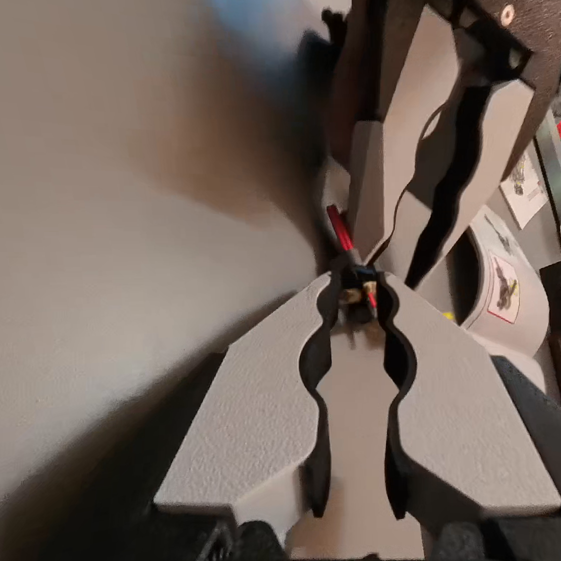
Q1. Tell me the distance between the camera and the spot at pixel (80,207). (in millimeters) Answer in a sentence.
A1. The depth is 127 millimeters.

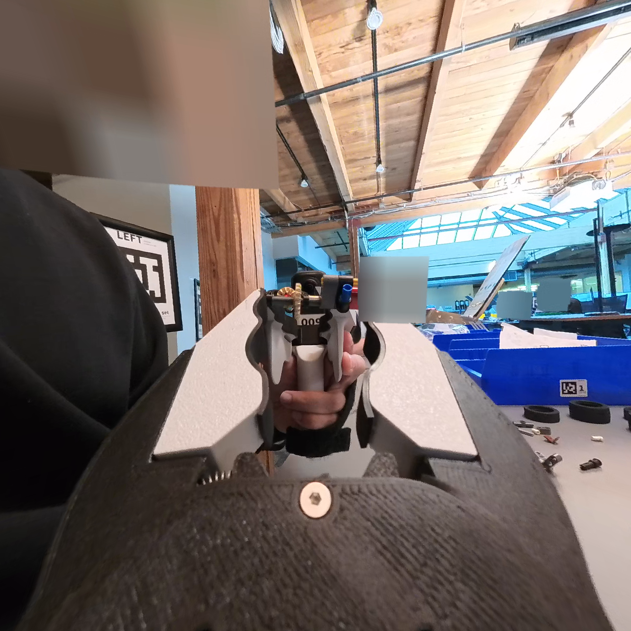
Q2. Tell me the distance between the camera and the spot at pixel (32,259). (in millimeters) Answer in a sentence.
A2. The depth is 218 millimeters.

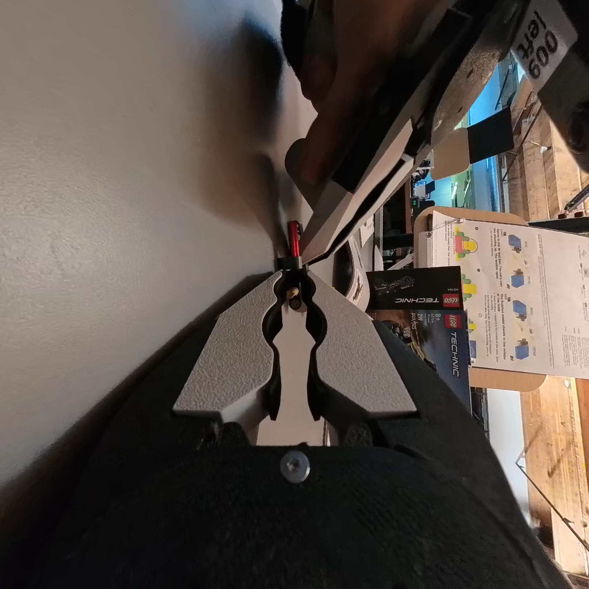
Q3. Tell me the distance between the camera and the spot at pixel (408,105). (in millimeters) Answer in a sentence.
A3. The depth is 105 millimeters.

